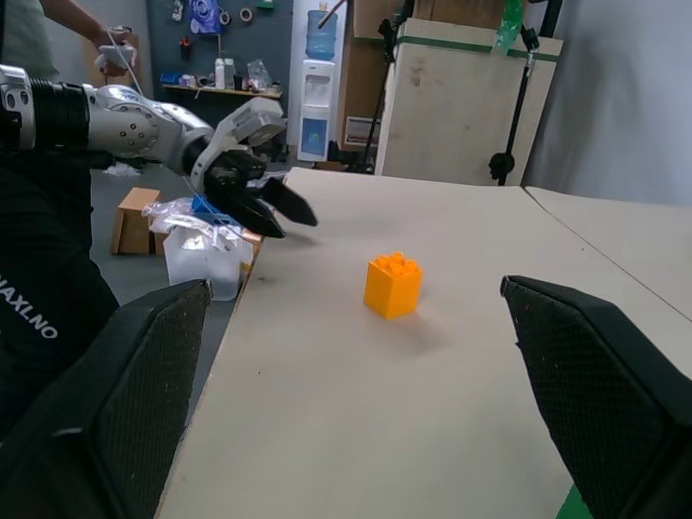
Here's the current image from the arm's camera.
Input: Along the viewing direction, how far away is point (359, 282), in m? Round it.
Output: Close to 0.38 m.
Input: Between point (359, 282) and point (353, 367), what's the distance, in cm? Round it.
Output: About 11 cm apart.
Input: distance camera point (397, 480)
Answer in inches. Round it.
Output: Estimated at 8 in.
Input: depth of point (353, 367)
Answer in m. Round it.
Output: Close to 0.28 m.
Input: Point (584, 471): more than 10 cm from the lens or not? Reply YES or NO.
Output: NO
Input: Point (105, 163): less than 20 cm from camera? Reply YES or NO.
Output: NO
